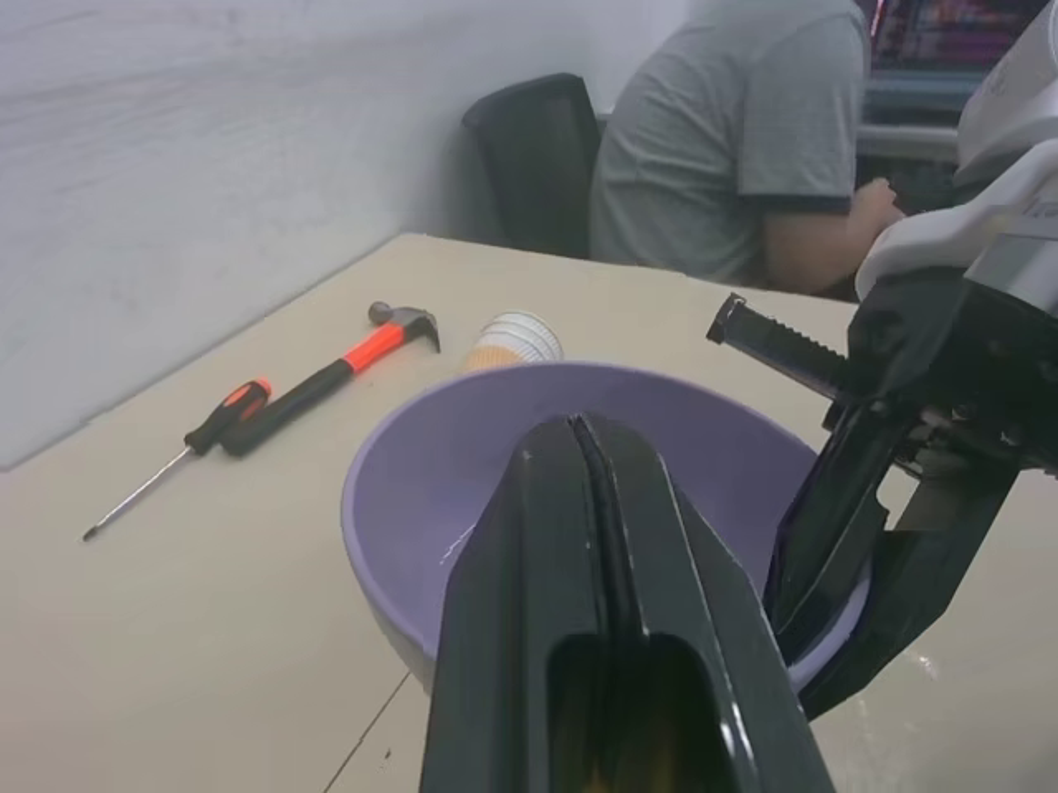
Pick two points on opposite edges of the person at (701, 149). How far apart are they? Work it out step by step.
Physical size ≈ 33.1 cm
Endpoints: (600, 149), (855, 149)
Size in the image = 855 - 600 = 255 px
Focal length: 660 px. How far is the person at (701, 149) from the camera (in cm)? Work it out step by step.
Depth = focal length * physical size / size in the image = 660 * 33.1 / 255 = 85.7 cm
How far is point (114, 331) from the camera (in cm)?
52.3
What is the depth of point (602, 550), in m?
0.066
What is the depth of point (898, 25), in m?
1.307
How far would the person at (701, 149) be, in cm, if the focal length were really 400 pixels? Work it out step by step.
Depth = focal length * physical size / size in the image = 400 * 33.1 / 255 = 51.9 cm
